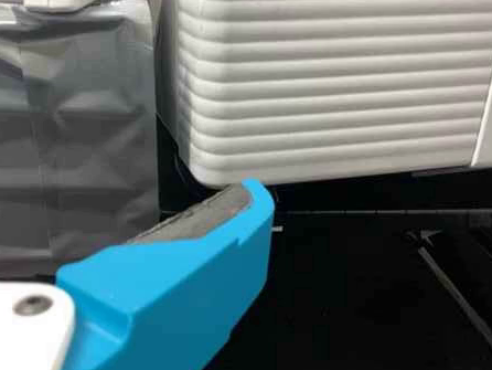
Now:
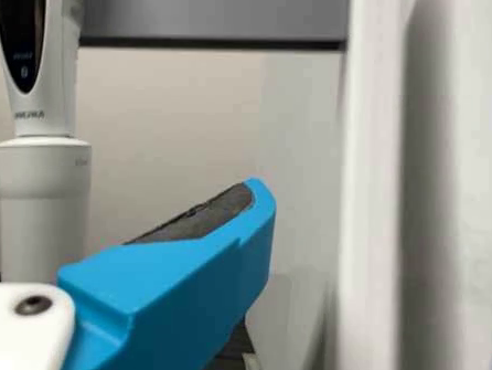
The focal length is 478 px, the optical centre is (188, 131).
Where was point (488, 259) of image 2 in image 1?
out of view
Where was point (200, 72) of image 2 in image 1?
out of view
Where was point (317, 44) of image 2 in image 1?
out of view
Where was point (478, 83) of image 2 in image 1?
out of view
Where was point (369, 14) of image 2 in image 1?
out of view
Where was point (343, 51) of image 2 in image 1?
out of view
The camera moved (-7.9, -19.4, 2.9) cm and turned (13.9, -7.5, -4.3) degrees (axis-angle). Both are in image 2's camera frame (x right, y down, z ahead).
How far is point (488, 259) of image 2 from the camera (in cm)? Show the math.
In image 1: out of view, so can't triangulate
Estimated depth ≈ 17.5 cm
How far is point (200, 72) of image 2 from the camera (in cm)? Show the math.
In image 1: out of view, so can't triangulate
Estimated depth ≈ 88.1 cm
